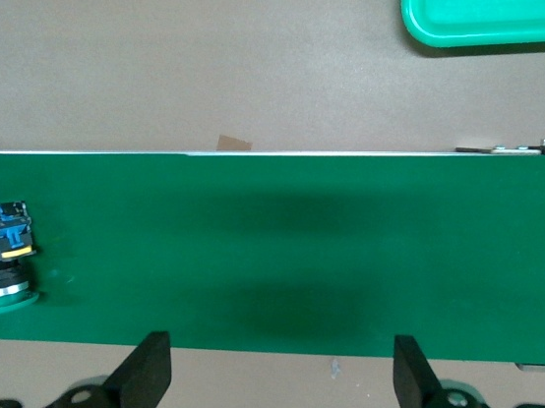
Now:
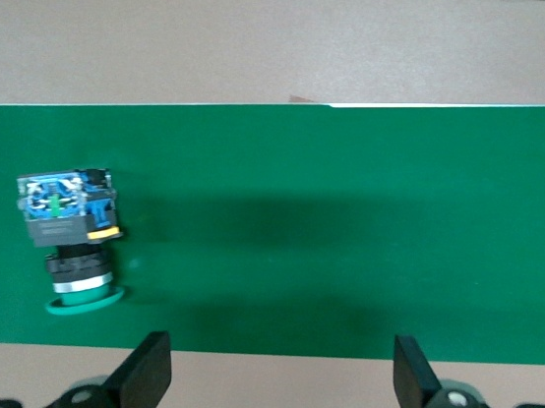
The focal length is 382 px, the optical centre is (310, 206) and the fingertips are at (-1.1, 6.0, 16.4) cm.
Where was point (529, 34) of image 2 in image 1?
[412, 85]
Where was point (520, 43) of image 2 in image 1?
[405, 92]
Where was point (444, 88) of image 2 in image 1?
[346, 129]
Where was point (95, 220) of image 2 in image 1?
[10, 242]
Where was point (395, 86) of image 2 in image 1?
[306, 126]
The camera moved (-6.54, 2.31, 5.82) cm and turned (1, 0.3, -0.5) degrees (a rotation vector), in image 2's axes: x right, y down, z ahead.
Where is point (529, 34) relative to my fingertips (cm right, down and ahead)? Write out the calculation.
Match in image 1: (412, 85)
Lens distortion: small
Corrected for the turn = (412, 85) rotated by (-1, -0.3, 0.5) degrees = (410, 93)
Parallax in x = 410 - 529 = -119 px
Pixels from centre = 410 - 310 = 100 px
Depth = (focal length × move right - pixels from centre × move ahead) / parallax = (382 × (-6.54) - 100 × 5.82) / (-119) = (-2498.28 - 582) / (-119) = -3080.28 / (-119) = 25.9 cm
Right of the camera ≈ 15.1 cm
Down from the camera ≈ -11.8 cm
Offset = (right, down, depth) - fingertips = (15.1, -11.8, 25.9) - (-1.1, 6.0, 16.4) = (16.2, -17.8, 9.5) cm
Between the fingers? no
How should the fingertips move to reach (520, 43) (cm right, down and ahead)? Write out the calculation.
Match in image 1: (405, 92)
Lens distortion: small
Corrected for the turn = (405, 92) rotated by (-1, -0.3, 0.5) degrees = (403, 100)
Parallax in x = 403 - 520 = -117 px
Pixels from centre = 403 - 310 = 93 px
Depth = (focal length × move right - pixels from centre × move ahead) / parallax = (382 × (-6.54) - 93 × 5.82) / (-117) = (-2498.28 - 541.26) / (-117) = -3039.54 / (-117) = 26.0 cm
Right of the camera ≈ 14.5 cm
Down from the camera ≈ -11.2 cm
Offset = (right, down, depth) - fingertips = (14.5, -11.2, 26.0) - (-1.1, 6.0, 16.4) = (15.6, -17.2, 9.6) cm
Between the fingers? no
